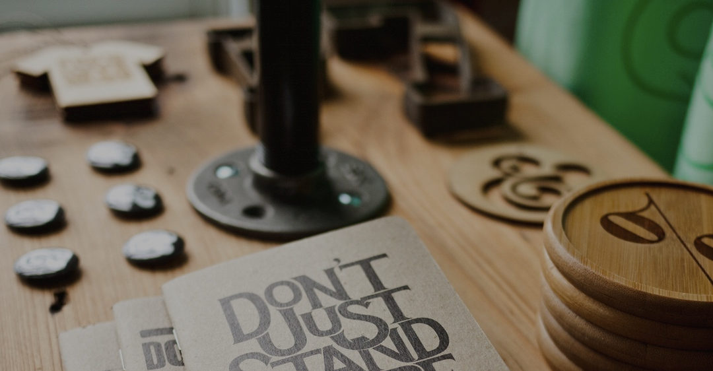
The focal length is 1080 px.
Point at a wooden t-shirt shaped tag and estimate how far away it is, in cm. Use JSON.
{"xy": [96, 78], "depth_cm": 57.6}
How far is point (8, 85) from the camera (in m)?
0.595
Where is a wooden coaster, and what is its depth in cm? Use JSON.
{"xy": [516, 180], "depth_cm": 52.8}
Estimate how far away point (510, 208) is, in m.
0.512
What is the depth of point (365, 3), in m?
0.709
